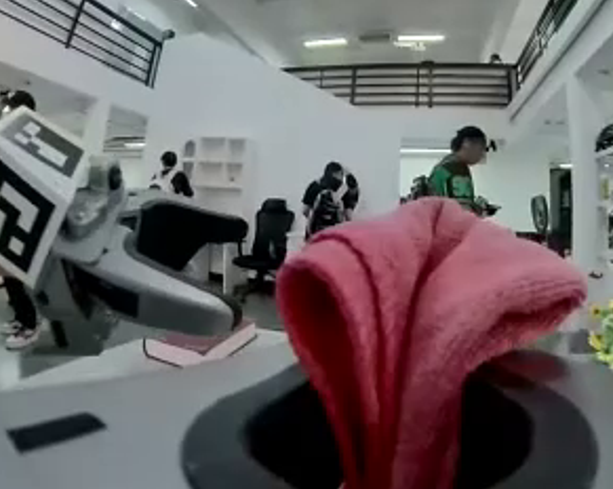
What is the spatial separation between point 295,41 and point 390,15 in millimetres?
2065

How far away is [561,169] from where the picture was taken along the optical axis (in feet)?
14.24

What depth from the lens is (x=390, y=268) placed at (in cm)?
8.5

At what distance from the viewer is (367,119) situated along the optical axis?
3.62 meters

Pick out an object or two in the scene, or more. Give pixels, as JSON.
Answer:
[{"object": "cloth", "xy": [416, 355]}]

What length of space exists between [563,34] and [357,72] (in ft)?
12.34

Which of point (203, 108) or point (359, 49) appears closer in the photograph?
point (203, 108)

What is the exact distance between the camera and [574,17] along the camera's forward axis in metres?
1.56

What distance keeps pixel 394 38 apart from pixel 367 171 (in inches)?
151.01

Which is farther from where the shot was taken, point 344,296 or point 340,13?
point 340,13

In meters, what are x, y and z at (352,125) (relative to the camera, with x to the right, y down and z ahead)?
(0.520, -1.433, 3.645)

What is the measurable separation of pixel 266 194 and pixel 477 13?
17.784 ft

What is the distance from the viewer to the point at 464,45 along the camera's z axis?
5041mm

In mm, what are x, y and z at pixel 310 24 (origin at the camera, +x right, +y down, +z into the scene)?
(-140, -4467, 5652)

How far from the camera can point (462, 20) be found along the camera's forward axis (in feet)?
15.68

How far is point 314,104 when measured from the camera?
12.243 ft

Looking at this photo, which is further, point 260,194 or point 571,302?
point 260,194

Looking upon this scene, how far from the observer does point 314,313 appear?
83 mm
